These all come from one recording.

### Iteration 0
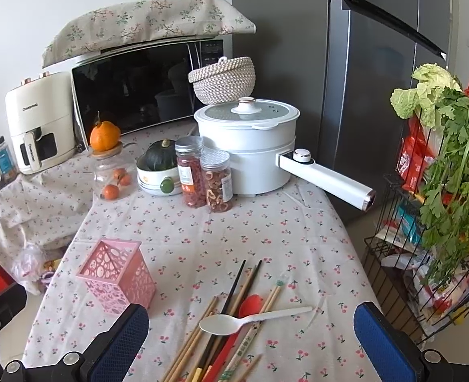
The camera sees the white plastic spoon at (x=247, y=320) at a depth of 29 cm.

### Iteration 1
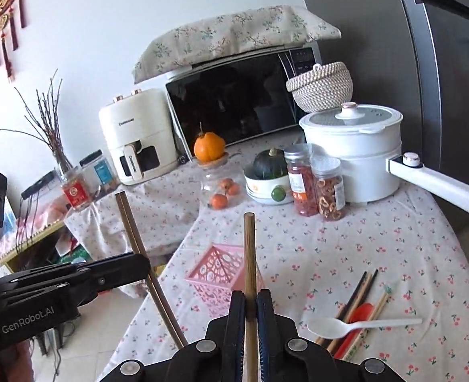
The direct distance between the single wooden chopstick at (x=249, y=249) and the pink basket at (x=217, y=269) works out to 26 cm.
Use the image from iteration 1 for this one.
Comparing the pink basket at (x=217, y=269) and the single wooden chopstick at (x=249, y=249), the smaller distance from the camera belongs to the single wooden chopstick.
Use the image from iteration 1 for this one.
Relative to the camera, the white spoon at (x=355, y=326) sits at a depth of 25 cm.
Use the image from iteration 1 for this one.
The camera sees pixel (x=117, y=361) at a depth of 31 cm.
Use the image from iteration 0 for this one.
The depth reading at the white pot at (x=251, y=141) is 48 cm.
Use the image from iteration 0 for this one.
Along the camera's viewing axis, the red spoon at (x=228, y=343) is 27 cm out.
